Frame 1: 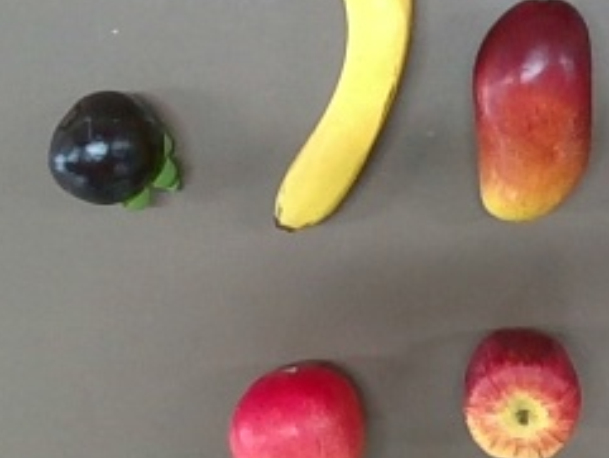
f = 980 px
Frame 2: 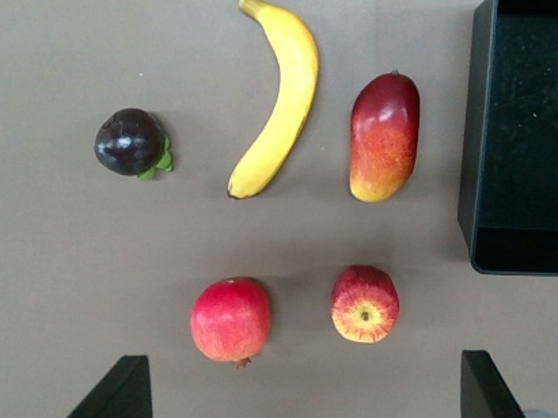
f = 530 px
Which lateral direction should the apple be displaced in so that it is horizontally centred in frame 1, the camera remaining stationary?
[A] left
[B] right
A
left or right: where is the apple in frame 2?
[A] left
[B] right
B
